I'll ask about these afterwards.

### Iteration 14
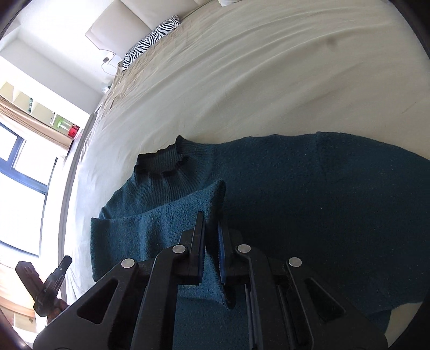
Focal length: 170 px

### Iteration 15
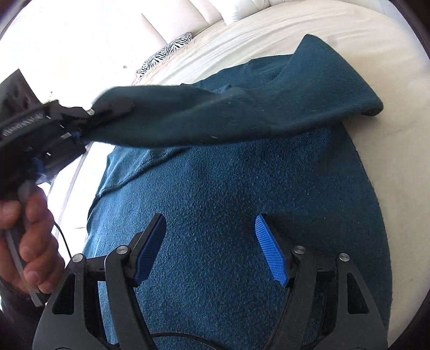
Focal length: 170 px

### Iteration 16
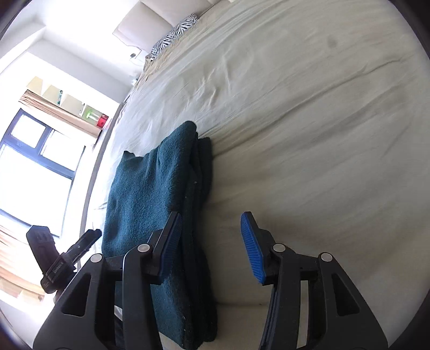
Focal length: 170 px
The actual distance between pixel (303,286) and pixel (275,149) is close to 11.7cm.
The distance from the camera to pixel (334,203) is 9.0cm.
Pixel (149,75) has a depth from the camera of 88.5cm.
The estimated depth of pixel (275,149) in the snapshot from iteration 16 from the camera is 14.3cm.
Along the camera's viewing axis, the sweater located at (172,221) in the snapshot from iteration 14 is 15.7cm out.
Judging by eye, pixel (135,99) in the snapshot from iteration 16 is 77.3cm from the camera.
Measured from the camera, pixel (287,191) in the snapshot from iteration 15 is 11.9cm away.
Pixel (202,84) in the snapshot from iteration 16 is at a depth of 32.1cm.
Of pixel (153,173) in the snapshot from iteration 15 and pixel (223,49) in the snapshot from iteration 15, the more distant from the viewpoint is pixel (223,49) in the snapshot from iteration 15.
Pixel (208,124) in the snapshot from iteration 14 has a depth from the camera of 22.0cm.
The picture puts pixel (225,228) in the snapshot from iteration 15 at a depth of 13.1cm.
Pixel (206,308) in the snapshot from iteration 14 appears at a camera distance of 12.8cm.
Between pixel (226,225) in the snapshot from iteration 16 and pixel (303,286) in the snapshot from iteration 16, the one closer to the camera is pixel (303,286) in the snapshot from iteration 16.
